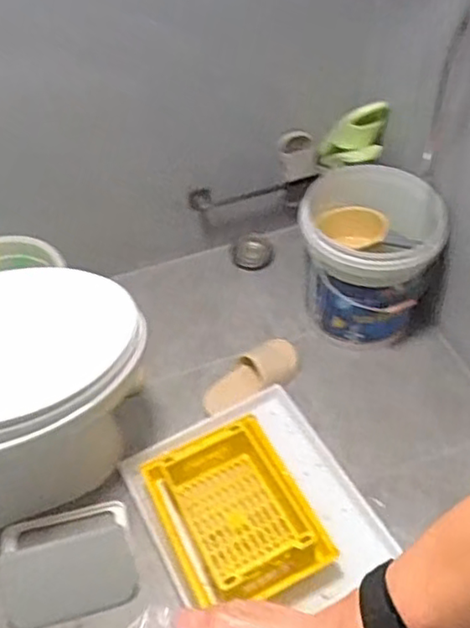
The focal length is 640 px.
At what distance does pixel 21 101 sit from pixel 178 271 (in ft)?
1.97

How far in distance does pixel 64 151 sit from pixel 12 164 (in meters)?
0.15

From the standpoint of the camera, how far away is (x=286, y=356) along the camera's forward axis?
5.000 feet

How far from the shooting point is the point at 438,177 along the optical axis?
4.690 ft

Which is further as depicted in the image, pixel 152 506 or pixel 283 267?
pixel 283 267

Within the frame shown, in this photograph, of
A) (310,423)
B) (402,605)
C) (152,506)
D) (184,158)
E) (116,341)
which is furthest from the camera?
(184,158)

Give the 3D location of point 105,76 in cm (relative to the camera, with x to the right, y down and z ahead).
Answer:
(-30.8, -56.6, 146.0)

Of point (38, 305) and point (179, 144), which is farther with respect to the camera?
point (179, 144)

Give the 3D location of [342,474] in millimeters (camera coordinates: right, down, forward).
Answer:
(219, 329, 1384)

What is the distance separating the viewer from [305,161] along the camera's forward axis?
161.3 cm

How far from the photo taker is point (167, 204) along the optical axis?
169.0 cm

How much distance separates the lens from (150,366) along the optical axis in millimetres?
1513

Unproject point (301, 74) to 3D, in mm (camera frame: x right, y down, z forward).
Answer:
(159, -574, 1501)

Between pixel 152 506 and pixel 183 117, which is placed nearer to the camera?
pixel 152 506

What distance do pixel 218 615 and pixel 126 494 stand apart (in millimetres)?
896

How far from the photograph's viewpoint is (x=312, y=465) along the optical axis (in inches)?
54.62

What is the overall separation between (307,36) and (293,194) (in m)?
0.42

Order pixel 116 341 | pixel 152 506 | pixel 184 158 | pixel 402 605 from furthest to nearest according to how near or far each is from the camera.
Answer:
pixel 184 158 > pixel 152 506 > pixel 116 341 > pixel 402 605

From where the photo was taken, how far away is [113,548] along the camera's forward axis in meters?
1.25

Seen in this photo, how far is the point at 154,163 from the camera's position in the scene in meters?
1.61

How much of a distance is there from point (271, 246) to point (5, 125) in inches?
30.57

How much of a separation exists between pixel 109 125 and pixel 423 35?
756 mm

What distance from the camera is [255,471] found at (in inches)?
53.72
